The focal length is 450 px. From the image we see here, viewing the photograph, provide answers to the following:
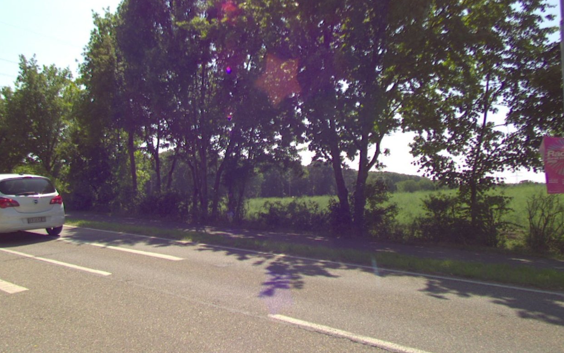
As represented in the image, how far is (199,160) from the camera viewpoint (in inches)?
801

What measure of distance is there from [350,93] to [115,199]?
14.2 m

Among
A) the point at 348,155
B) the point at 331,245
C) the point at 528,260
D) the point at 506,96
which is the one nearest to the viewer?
the point at 528,260

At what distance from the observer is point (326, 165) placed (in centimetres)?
1587

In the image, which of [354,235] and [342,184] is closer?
[354,235]

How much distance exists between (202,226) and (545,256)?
34.7ft

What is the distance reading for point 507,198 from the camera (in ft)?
44.0

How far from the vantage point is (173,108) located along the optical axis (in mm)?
16783

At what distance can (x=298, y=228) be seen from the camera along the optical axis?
1507 cm

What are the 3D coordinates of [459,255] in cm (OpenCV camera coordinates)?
(397, 172, 1094)

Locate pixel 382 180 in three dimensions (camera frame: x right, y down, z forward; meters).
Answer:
(2.98, 0.10, 14.27)

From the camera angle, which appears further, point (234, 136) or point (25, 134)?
point (25, 134)

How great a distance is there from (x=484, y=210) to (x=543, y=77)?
137 inches

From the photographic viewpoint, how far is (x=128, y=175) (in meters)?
21.8

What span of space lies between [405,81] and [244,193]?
7.80 meters

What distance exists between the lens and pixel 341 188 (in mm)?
15117

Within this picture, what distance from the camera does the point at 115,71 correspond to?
18231 millimetres

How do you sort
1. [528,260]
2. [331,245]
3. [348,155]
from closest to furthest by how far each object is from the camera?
[528,260]
[331,245]
[348,155]

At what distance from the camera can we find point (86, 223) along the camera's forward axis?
30.3 ft

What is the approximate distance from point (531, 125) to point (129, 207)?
15754 mm

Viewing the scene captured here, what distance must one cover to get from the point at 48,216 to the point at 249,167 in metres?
11.4

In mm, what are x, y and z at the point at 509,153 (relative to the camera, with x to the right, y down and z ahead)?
(6441, -646, 13932)

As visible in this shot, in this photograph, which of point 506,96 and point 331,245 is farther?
point 506,96
